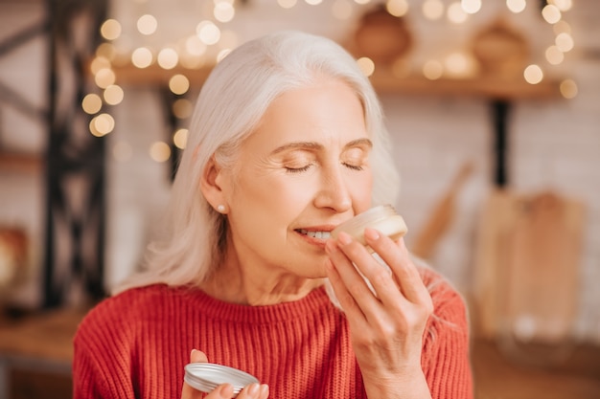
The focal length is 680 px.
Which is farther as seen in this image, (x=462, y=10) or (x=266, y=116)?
(x=462, y=10)

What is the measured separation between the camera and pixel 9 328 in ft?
7.33

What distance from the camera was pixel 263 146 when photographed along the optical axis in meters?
1.00

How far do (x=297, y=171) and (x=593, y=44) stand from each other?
1.61 metres

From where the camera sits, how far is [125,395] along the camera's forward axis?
1.10 m

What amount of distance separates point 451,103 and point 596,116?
460 mm

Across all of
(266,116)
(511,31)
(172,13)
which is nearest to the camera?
(266,116)

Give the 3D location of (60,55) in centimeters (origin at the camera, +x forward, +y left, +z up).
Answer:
(242, 84, 51)

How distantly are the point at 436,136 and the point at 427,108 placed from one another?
3.9 inches

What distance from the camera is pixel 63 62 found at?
2.43 m

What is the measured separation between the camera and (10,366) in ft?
6.93

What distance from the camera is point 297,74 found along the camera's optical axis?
101cm

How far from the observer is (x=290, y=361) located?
108 cm

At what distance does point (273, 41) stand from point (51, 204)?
1676 millimetres

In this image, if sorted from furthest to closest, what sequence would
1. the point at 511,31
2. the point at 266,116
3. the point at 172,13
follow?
1. the point at 172,13
2. the point at 511,31
3. the point at 266,116

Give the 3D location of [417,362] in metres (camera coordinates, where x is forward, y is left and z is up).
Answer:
(0.89, -0.15, -0.21)

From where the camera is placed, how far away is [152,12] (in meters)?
2.49

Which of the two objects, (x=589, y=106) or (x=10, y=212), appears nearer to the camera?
(x=589, y=106)

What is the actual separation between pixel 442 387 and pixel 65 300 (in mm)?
1899

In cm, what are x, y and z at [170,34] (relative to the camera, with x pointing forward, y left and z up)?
(248, 47, 60)

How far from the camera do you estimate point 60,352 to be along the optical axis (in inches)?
78.9

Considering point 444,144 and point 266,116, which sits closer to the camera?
point 266,116

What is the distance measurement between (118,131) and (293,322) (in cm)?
164
